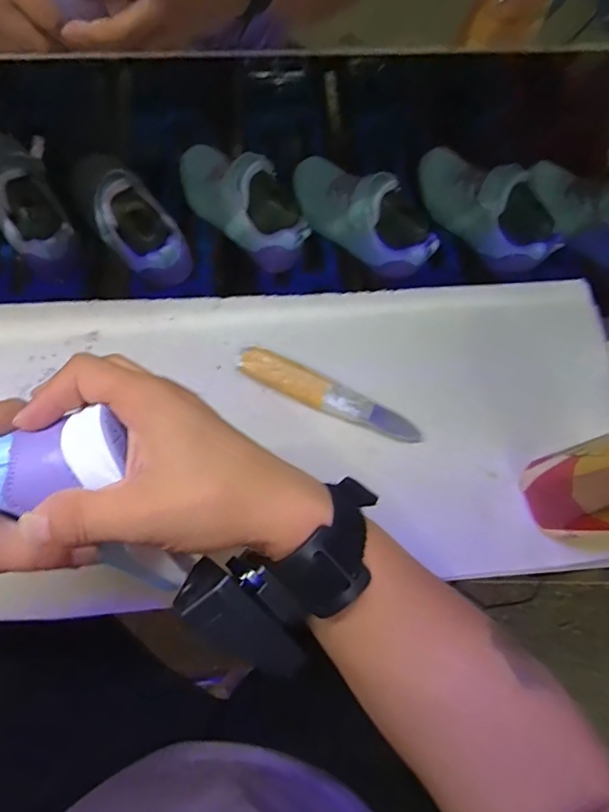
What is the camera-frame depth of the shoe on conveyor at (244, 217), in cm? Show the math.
Opposite edges: (181, 155), (301, 254)
True size parallel to the image plane ≈ 16.8 cm
Apparent size = √((301 − 181)² + (254 − 155)²) = 156 px
Focal length ≈ 510 px
Depth = focal length × true size / apparent size = 510 × 16.8 / 156 = 54.9 cm
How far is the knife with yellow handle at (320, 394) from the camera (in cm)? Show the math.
Opposite edges: (241, 353), (419, 442)
True size parallel to the image plane ≈ 16.9 cm
Apparent size = √((419 − 241)² + (442 − 353)²) = 199 px
Depth = focal length × true size / apparent size = 510 × 16.9 / 199 = 43.3 cm
